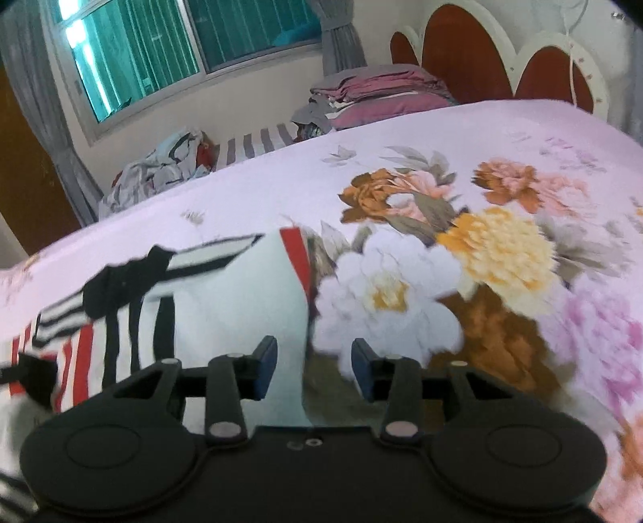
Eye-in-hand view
Q: I want the depth gap: how far behind the red headboard seen at (x=466, y=52) is the surface at (x=111, y=93)?
A: 492 mm.
Q: Which sits further from the lens, the surface at (x=299, y=112) or the surface at (x=383, y=323)?
A: The surface at (x=299, y=112).
Q: Kindly provide the distance between the red headboard seen at (x=466, y=52) and the surface at (x=93, y=333).
A: 1414 mm.
Q: Tell me how far it is between the surface at (x=168, y=53) and the surface at (x=169, y=217).
A: 1709 mm.
Q: Tell me the distance from the viewpoint to the surface at (x=330, y=406).
A: 179 mm.
